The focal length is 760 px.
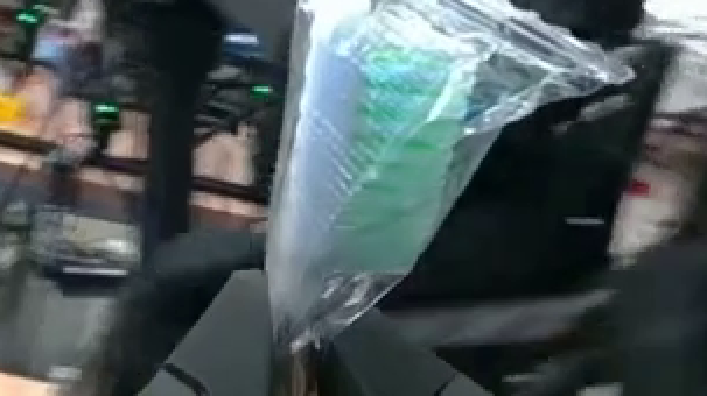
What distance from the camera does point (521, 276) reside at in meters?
0.251

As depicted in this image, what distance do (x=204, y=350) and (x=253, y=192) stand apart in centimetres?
165.3

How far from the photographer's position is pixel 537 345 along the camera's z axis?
0.241 meters

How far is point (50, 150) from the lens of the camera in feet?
5.169

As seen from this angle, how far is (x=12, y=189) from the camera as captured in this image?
144.0 centimetres

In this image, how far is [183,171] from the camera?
0.552 meters

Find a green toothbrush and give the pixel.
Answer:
(374,117)

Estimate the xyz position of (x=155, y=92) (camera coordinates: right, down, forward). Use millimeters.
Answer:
(-146, -78, 540)

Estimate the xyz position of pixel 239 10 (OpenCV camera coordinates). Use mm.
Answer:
(-71, -115, 459)

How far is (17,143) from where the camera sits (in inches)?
62.52

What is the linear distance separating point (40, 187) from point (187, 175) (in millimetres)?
1033

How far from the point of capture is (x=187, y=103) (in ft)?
1.815

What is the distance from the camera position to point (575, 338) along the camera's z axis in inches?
9.46
